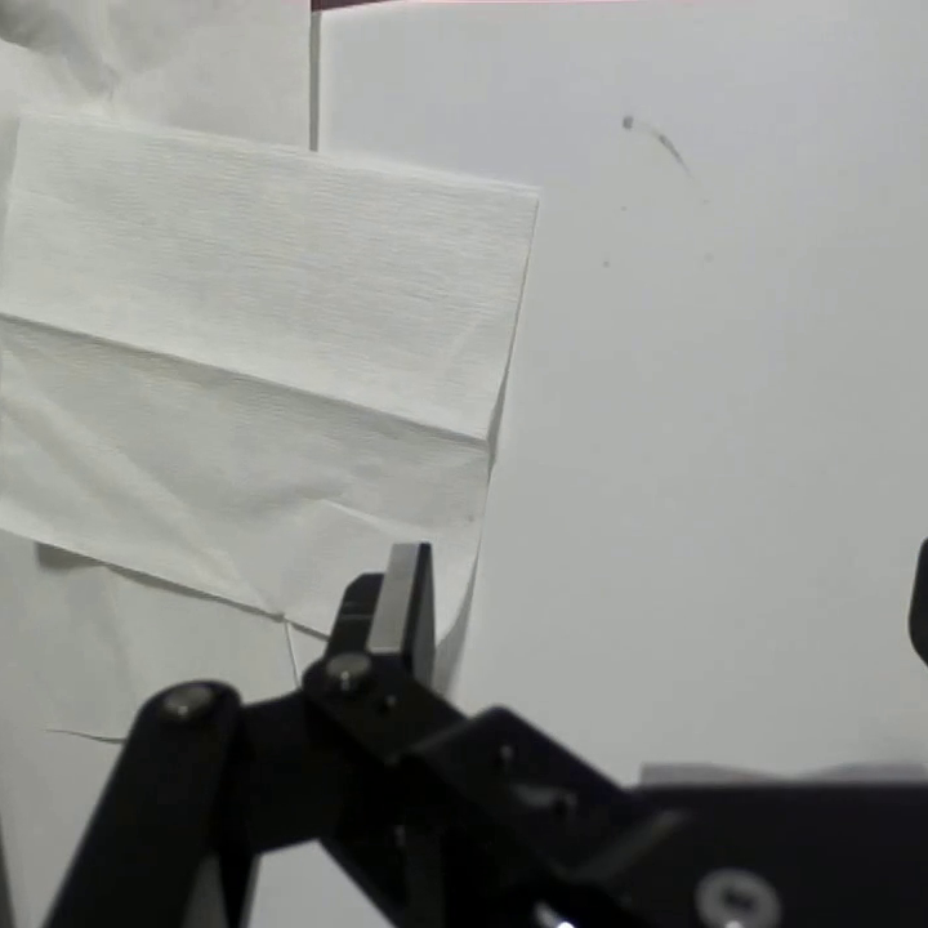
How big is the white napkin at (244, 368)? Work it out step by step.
Actual size ≈ 15.8 cm
Edges: (207, 591), (281, 149)
Apparent size = √((281 - 207)² + (591 - 149)²) = 448 px
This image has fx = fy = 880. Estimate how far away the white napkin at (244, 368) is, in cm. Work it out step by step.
Depth = focal length × actual size / apparent size = 880 × 15.8 / 448 = 31.0 cm
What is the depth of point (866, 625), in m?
0.232
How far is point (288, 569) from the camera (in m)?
0.309
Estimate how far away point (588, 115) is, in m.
0.235
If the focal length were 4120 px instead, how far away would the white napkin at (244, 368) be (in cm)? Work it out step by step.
Depth = focal length × actual size / apparent size = 4120 × 15.8 / 448 = 145.3 cm
